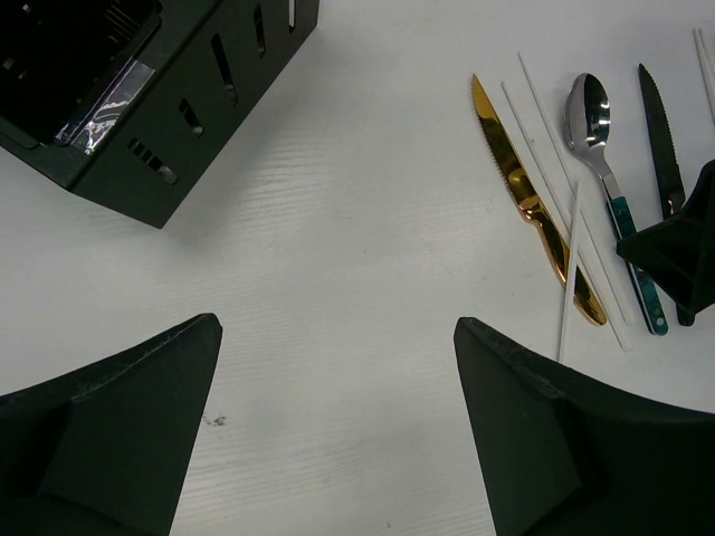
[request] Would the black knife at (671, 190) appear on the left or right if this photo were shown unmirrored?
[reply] Right
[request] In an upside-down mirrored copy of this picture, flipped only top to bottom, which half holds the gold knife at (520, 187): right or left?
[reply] Right
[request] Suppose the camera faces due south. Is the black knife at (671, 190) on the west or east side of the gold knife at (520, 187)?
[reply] West
